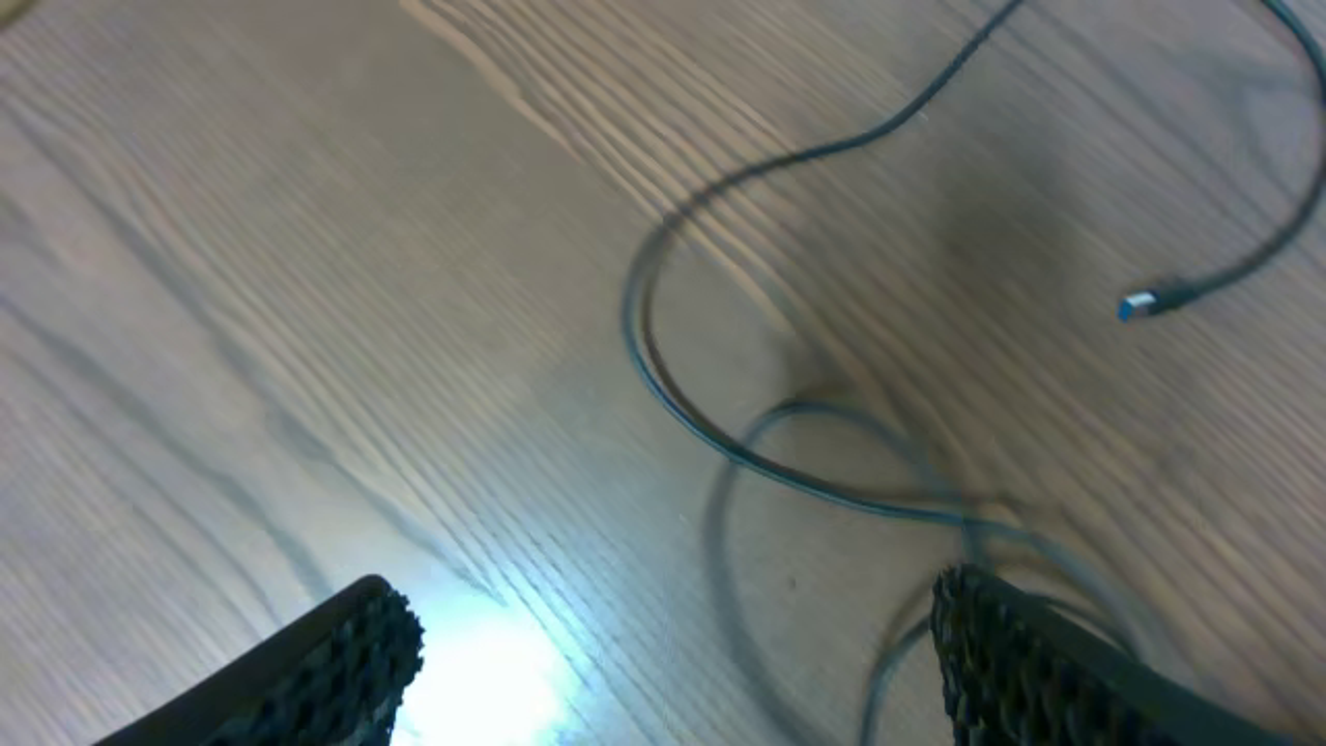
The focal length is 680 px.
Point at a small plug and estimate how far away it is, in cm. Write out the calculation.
Pixel: (1167, 297)
Opposite edges: (1118, 310), (1194, 289)
Span in pixels = sqrt((1194 - 1118)^2 + (310 - 289)^2) = 79 px
True span: about 3.9 cm
Depth = focal length * true span / span in pixels = 680 * 3.9 / 79 = 33.6 cm
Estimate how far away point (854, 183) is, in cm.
33.5
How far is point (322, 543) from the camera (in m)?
0.315
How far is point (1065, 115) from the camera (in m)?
0.337
